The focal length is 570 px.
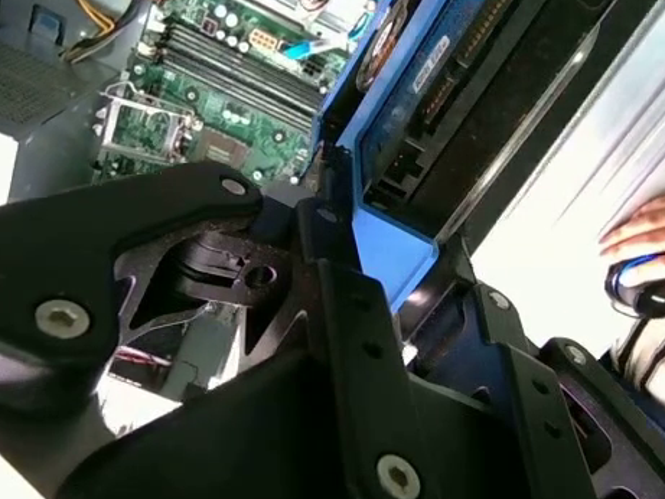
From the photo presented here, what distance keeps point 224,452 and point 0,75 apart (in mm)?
386

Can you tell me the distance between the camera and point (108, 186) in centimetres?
9.1

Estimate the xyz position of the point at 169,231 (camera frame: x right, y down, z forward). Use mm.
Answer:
(-26, -3, 90)

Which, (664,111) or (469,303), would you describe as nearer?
(469,303)

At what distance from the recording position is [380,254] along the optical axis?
13.6cm

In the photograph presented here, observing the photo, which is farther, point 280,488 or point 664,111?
point 664,111

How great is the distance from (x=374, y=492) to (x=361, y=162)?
0.334 ft

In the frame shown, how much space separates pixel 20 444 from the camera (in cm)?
6.4

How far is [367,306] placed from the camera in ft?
0.299

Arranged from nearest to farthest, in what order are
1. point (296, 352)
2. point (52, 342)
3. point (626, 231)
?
point (52, 342) < point (296, 352) < point (626, 231)

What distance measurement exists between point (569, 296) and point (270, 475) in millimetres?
525

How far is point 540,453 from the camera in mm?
80

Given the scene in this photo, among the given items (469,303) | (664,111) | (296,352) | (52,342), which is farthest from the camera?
(664,111)

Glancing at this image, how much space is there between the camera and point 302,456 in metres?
0.070

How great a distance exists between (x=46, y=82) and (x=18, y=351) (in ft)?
1.255

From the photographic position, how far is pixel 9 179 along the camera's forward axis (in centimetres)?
33.5

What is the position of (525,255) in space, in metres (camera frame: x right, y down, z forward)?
(0.177, 0.006, 0.518)

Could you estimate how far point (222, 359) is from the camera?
1.527 ft

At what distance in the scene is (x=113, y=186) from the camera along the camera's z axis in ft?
0.301

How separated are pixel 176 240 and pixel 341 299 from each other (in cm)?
2.8

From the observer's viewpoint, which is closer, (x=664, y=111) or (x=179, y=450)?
(x=179, y=450)

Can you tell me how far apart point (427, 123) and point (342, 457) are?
0.090m

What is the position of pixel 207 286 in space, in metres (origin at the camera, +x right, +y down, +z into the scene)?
(-0.023, 0.007, 0.106)
